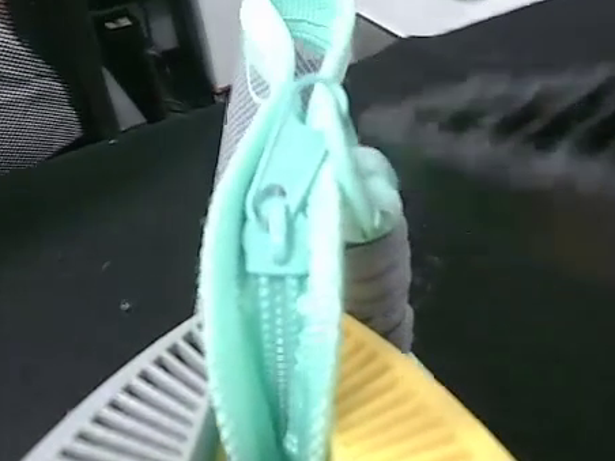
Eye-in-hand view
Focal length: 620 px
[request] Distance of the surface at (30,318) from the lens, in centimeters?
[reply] The depth is 34.8 cm.
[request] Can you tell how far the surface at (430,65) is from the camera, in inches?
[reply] The camera is 19.4 in from the surface at (430,65).
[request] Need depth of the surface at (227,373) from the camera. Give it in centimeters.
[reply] Estimated at 8.6 cm.
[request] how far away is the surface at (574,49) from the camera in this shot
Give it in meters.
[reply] It's 0.489 m away.
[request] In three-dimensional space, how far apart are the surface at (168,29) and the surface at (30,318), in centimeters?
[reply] approx 190.0 cm
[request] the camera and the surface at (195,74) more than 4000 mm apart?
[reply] No
